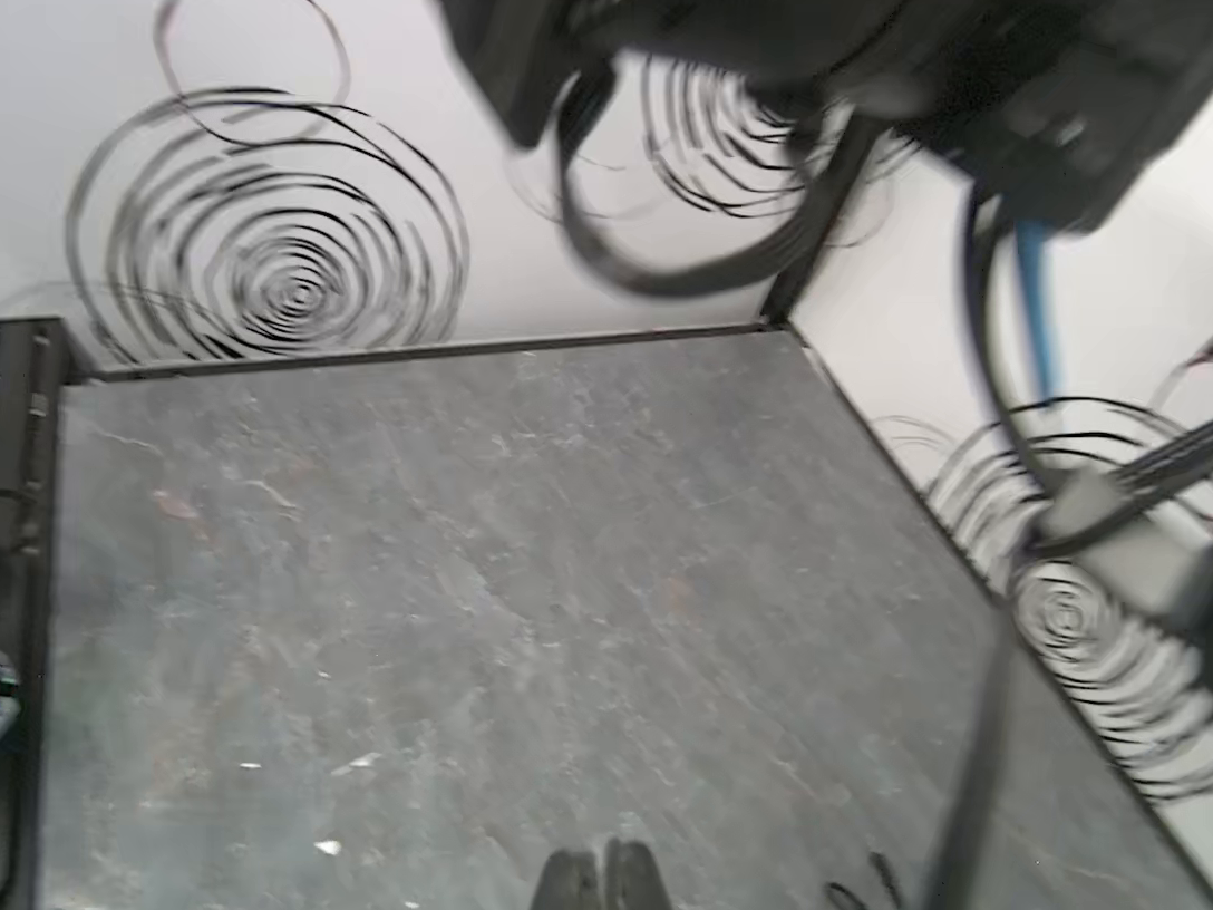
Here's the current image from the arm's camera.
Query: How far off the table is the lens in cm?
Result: 47
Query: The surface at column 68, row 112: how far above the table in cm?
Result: 17
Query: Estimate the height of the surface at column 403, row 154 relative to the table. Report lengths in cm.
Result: 15
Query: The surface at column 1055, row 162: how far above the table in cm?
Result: 42
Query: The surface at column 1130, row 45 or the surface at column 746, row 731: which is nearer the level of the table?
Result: surface at column 746, row 731
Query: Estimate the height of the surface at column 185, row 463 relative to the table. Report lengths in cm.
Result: 0
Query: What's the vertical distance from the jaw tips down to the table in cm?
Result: 37
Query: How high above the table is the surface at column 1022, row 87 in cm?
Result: 43
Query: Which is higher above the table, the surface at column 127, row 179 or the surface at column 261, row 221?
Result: surface at column 127, row 179
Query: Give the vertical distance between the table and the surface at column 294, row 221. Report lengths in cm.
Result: 9
